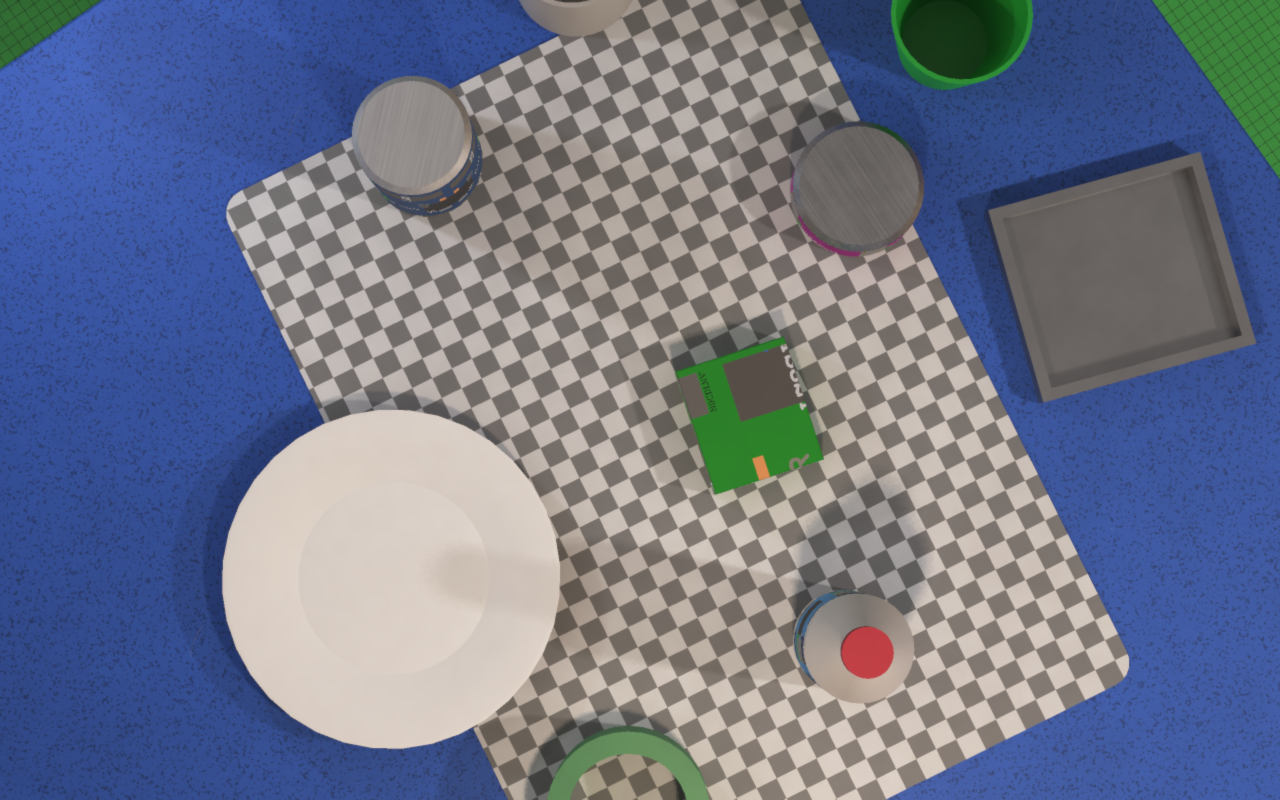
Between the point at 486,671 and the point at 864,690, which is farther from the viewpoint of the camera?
the point at 486,671

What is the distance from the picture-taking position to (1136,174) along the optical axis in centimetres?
158.7

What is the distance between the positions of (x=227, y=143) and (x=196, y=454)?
0.21 meters

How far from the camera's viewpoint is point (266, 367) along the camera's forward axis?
1.60m

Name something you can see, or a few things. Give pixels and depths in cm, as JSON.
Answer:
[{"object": "bottle", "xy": [853, 645], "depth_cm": 141.0}, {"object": "box", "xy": [749, 415], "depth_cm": 156.5}]

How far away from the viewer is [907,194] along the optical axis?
156.7 centimetres

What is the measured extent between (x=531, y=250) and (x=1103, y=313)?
1.239ft

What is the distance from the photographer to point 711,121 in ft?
5.27

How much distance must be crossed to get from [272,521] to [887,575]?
1.317ft

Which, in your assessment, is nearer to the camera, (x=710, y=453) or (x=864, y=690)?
(x=864, y=690)

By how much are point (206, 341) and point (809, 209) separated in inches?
15.91

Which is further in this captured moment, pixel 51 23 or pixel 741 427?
pixel 51 23

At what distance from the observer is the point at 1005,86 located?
1.61 meters

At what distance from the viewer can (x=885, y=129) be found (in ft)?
5.16

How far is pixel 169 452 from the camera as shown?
62.79 inches

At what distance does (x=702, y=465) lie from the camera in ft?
5.22

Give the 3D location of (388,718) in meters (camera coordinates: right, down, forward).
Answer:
(-0.162, 0.205, 1.568)

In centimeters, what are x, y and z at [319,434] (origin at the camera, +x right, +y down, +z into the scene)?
(-20.7, 2.2, 157.3)
